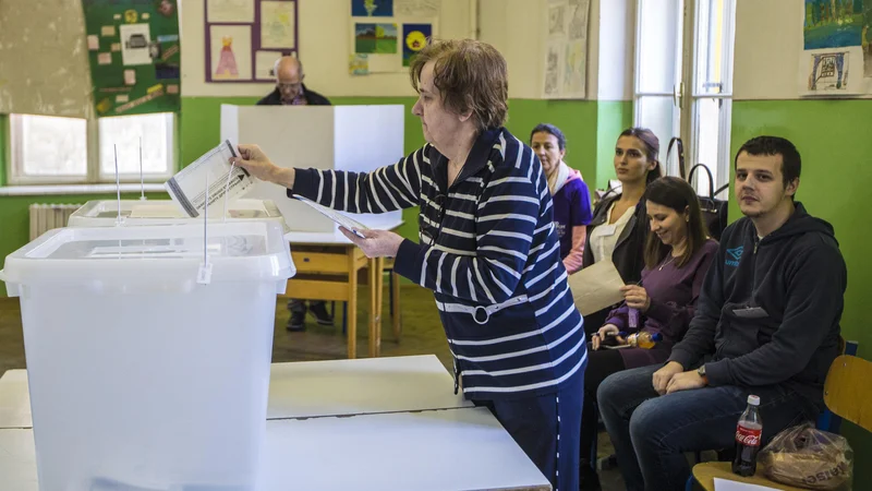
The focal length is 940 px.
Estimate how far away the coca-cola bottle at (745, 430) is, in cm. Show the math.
Opposite edges: (754, 394), (742, 476)
Physical size ≈ 19.3 cm
Apparent size = √((754 - 742)² + (476 - 394)²) = 83 px
Distance = focal length · physical size / apparent size = 940 · 19.3 / 83 = 218.6 cm
